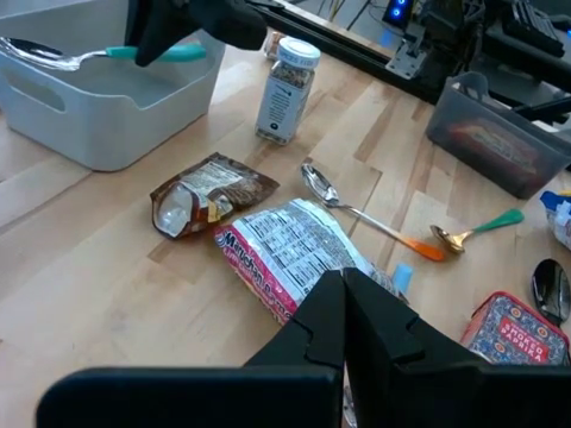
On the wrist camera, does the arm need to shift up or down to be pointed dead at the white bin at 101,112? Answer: Up, as the camera sees it.
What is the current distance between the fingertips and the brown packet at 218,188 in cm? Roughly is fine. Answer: roughly 26 centimeters
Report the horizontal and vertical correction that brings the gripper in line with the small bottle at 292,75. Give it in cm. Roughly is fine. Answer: Shift it 2 centimeters to the left and 6 centimeters up.
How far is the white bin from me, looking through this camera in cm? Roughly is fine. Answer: Somewhere near 29 centimeters.
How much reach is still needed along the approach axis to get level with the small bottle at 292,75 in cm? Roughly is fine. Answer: 32 centimeters forward.
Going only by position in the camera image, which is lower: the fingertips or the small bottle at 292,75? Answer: The fingertips are lower in the camera image.
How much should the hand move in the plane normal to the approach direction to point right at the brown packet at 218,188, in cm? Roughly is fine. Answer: Aligning the claw with the brown packet at 218,188 in gripper coordinates takes 9 centimeters to the left and 4 centimeters down.
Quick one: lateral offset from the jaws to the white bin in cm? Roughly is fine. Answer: 16 centimeters to the left to line up with the white bin.
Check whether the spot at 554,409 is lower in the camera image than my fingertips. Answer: Yes.
